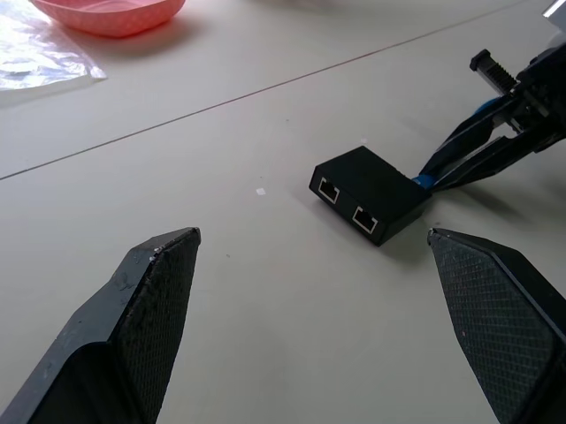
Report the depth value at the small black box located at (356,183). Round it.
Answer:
20 centimetres.
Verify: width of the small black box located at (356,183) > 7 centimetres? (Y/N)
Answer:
N.
